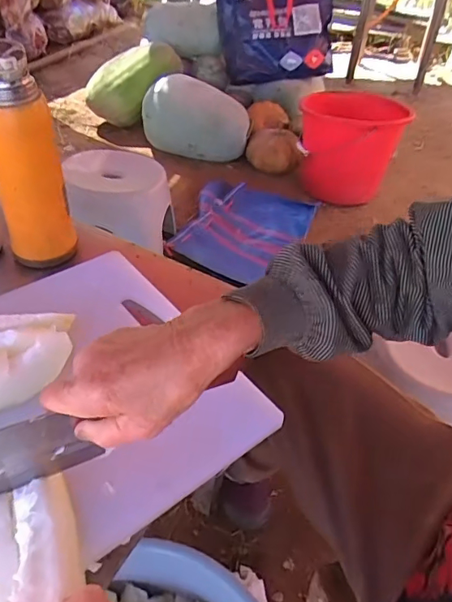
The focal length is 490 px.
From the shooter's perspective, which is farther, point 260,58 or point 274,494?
point 260,58

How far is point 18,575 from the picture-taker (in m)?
0.315

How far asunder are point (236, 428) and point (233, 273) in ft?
3.255

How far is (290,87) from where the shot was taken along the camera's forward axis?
86.88 inches

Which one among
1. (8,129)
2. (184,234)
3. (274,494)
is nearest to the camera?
(8,129)

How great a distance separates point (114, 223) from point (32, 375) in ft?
3.250

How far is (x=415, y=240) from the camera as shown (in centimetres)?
36.2

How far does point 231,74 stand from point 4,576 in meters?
2.235

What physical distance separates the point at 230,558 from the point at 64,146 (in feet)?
5.794

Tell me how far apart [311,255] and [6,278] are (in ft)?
1.464

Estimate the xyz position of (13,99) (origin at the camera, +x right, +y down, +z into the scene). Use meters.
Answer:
(-0.222, -0.210, 0.495)

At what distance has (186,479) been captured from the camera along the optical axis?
1.409ft

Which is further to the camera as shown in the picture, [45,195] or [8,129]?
[45,195]

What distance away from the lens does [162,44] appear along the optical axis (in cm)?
204.1

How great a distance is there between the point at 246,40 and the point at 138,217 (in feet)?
3.744

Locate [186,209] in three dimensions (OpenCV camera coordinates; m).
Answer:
(-0.134, -0.309, 1.634)

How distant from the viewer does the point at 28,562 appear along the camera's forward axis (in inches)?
12.66

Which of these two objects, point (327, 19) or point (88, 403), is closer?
point (88, 403)

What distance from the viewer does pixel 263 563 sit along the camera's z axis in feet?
2.892

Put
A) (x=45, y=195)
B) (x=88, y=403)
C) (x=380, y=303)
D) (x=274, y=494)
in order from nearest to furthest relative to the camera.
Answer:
1. (x=88, y=403)
2. (x=380, y=303)
3. (x=45, y=195)
4. (x=274, y=494)

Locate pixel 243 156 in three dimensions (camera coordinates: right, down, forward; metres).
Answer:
(0.074, -0.603, 2.013)

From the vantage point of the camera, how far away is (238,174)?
6.230 ft

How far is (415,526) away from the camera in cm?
47.9
